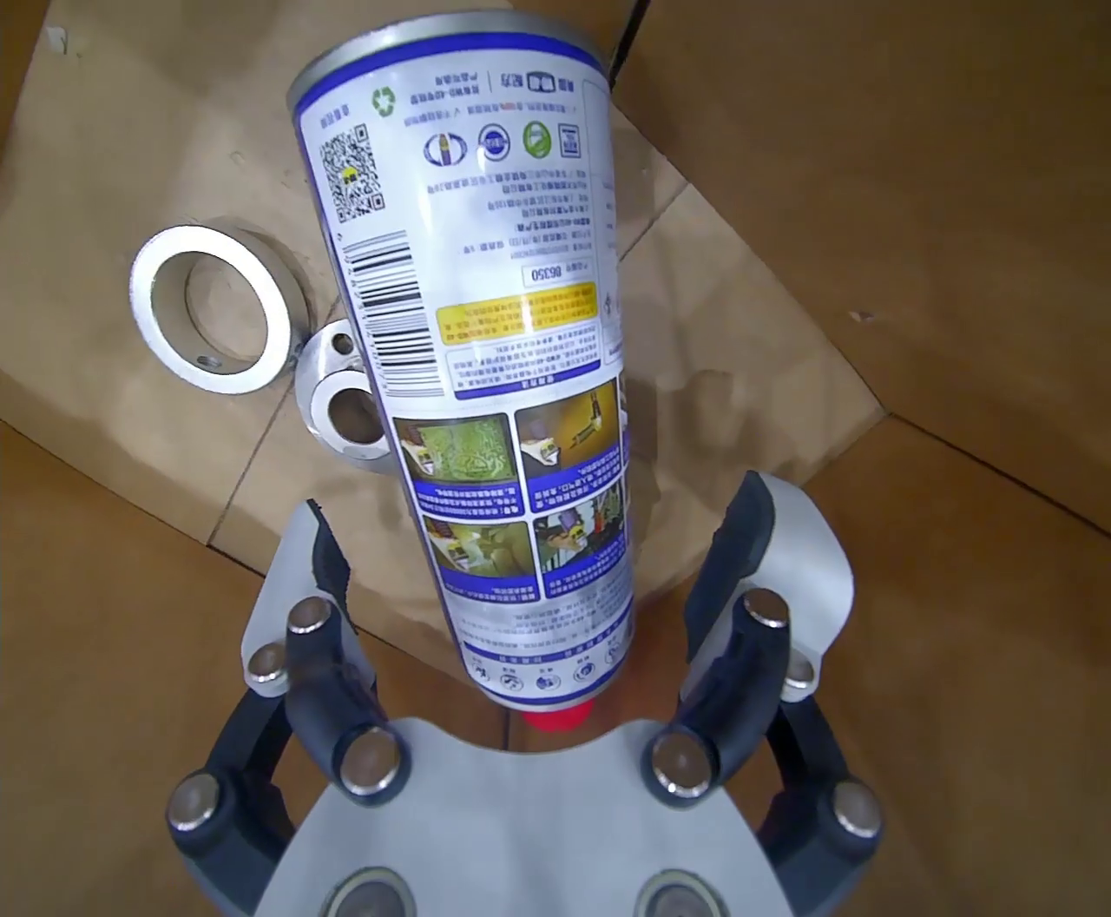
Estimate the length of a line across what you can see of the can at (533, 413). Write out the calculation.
Actual size ≈ 15.2 cm
Edge pixels: (427, 17), (606, 686)
Size in pixels = √((606 - 427)² + (686 - 17)²) = 693 px
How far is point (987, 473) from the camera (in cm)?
11.0
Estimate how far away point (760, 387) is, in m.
0.15
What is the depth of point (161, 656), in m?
0.14
